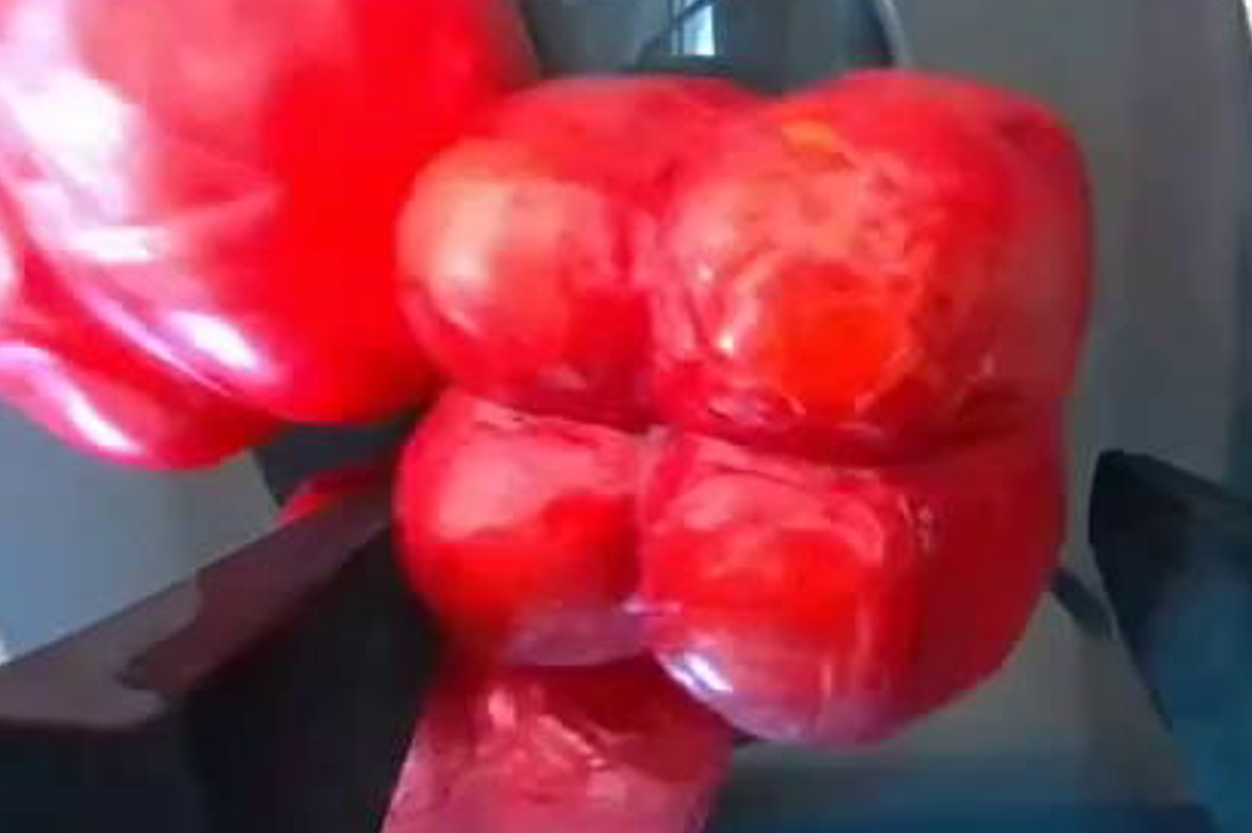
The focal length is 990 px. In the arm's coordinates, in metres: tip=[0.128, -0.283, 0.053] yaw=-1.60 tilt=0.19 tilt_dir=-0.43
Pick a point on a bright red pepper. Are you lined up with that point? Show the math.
Bright red pepper: at (117, 7)
Going straight down, the gripper lands at: (784, 494)
Offset right in the picture ~ -0.060 m
Offset up in the picture ~ 0.050 m
Picture right, in the arm's axes = (cos(yaw), sin(yaw)) = (cos(-1.60), sin(-1.60)) = (-0.029, -1.000)
Picture up, in the arm's axes = (-sin(yaw), cos(yaw)) = (1.000, -0.029)
Move = offset right * picture right + offset up * picture up = -0.060 * (-0.029, -1.000) + 0.050 * (1.000, -0.029) = (0.052, 0.059) m
Target = tip + move = (0.128, -0.283) + (0.052, 0.059) = (0.180, -0.224) m
Length of the move = sqrt(0.052**2 + 0.059**2) = 0.079 m
Lined up (within 0.02 m)? 0.079 >= 0.02, so no
